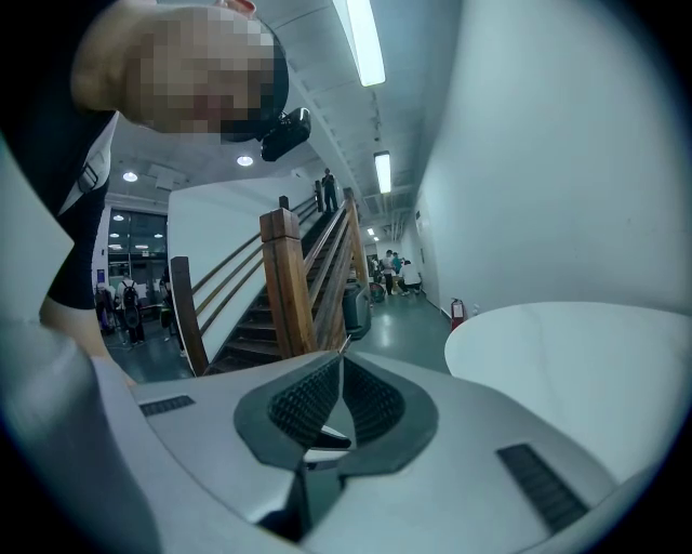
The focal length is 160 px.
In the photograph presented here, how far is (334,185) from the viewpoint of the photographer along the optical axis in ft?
15.54

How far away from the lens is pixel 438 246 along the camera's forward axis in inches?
86.76

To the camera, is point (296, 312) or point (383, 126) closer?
point (296, 312)

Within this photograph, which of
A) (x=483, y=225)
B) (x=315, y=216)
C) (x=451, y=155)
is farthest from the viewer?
(x=315, y=216)

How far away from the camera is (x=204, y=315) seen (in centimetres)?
148.9

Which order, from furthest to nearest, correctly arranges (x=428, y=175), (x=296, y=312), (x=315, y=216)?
(x=315, y=216) > (x=428, y=175) > (x=296, y=312)

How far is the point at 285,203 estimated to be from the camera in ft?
10.56

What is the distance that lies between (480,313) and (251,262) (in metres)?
2.89

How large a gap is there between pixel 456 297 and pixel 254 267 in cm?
279.9

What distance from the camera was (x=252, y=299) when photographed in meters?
2.20

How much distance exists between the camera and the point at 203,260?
1589mm

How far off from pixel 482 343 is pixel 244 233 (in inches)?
111.16

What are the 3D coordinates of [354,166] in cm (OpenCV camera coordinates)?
(13.3, -178.6, 242.4)

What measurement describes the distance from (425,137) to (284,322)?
2518 mm

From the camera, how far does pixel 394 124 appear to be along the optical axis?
1571mm

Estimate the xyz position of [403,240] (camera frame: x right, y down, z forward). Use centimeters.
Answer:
(164.8, -94.1, 446.8)

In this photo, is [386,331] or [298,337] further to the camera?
[386,331]

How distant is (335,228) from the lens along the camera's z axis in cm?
215.5

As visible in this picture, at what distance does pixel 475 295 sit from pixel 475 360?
1.37m

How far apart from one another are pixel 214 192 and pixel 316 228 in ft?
8.63

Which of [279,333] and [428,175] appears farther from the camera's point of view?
[428,175]

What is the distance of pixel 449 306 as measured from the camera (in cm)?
203.9

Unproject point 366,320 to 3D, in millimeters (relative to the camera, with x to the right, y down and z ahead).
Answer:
(290, 687, 2318)
